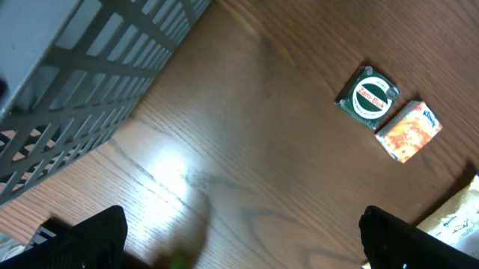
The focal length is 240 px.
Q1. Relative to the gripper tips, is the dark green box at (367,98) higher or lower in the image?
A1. higher

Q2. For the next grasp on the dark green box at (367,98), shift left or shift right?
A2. right

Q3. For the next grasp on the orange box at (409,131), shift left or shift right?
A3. right

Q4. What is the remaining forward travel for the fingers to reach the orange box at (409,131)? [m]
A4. 0.23

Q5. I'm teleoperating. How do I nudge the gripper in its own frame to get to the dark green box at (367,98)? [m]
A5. right: 0.17, down: 0.03 and forward: 0.25

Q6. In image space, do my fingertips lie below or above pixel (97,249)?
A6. above

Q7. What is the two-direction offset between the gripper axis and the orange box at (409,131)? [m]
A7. right: 0.23 and down: 0.07

